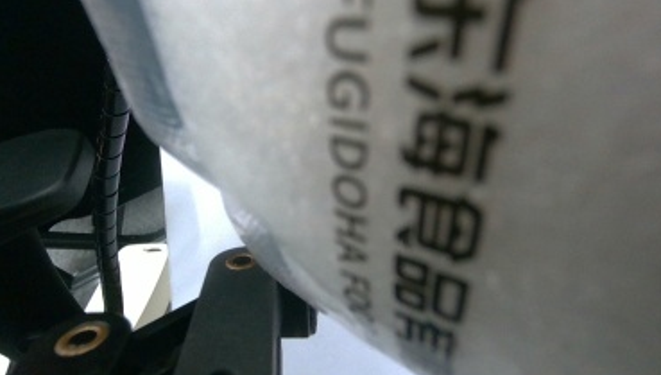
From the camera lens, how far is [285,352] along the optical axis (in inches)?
8.30

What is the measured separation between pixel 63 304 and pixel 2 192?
123 mm

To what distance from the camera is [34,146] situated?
0.28 meters

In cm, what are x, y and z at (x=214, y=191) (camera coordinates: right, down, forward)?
(-9.4, 0.3, 32.0)

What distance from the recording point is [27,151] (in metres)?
0.27

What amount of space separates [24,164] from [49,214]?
0.05 meters

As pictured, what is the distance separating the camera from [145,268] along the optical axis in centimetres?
114.9

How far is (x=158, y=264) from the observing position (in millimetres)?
1144

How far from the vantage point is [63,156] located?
0.26m

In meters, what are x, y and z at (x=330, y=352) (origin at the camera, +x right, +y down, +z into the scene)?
(0.000, 0.085, 0.202)

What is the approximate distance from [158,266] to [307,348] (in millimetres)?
1058

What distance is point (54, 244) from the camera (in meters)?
1.24

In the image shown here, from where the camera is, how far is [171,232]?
0.31 meters

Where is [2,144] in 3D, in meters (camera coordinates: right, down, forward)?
(-0.231, -0.031, 0.283)

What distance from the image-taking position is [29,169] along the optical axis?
255 mm
